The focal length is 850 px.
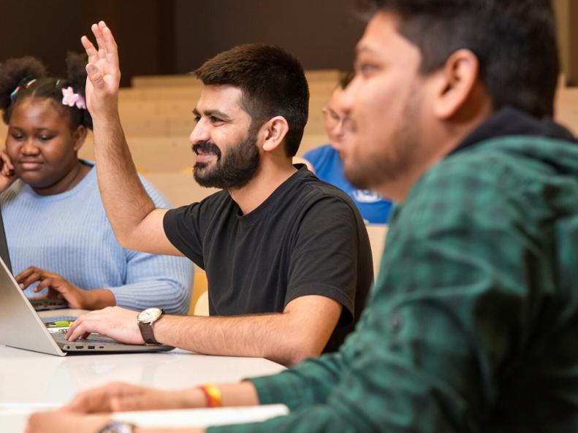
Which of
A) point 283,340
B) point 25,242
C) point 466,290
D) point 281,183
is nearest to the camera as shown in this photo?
point 466,290

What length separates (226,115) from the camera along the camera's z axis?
5.77 ft

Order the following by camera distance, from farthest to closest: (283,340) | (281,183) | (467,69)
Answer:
(281,183)
(283,340)
(467,69)

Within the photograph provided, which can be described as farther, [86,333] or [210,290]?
[210,290]

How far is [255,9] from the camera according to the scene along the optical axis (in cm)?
838

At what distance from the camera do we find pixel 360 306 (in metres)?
1.67

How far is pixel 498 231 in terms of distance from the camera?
0.62 m

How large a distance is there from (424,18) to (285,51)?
1074mm

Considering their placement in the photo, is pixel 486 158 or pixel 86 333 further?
pixel 86 333

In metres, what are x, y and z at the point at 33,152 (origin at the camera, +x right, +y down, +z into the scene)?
(-0.72, -0.18, 2.39)

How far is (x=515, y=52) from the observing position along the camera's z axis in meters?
0.75

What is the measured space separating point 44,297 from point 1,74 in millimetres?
810

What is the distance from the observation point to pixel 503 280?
61 cm

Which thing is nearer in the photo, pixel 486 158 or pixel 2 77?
pixel 486 158

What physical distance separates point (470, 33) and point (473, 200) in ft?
0.62

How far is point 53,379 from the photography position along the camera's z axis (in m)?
1.24

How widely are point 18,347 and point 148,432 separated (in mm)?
827

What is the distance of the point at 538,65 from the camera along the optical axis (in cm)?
77

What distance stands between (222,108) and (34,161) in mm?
864

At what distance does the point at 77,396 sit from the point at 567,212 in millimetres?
506

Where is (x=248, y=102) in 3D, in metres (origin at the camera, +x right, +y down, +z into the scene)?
(-0.08, -0.23, 1.75)

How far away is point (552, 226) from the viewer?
0.66m

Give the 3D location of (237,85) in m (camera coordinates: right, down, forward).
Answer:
(-0.11, -0.27, 1.76)
